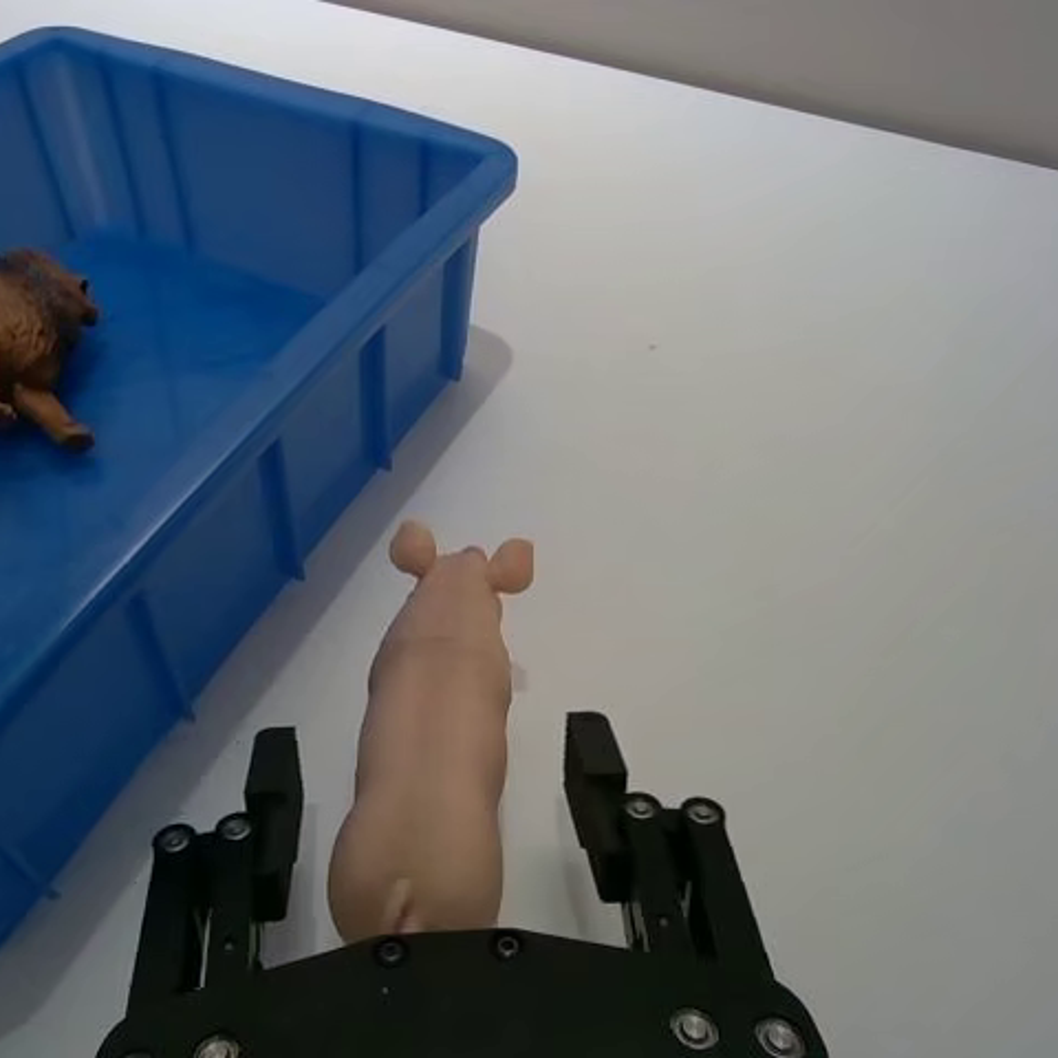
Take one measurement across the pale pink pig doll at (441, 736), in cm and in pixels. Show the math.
True span ≈ 2.7 cm
Edge pixels: (362, 729), (507, 743)
Apparent span = √((507 - 362)² + (743 - 729)²) = 146 px
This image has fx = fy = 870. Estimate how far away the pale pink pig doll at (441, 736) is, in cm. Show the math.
Distance = focal length · true span / apparent span = 870 · 2.7 / 146 = 16.1 cm
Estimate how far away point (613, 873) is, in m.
0.144
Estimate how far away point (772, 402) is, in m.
0.293
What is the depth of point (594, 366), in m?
0.304
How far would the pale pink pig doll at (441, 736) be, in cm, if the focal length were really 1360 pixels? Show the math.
Distance = focal length · true span / apparent span = 1360 · 2.7 / 146 = 25.2 cm
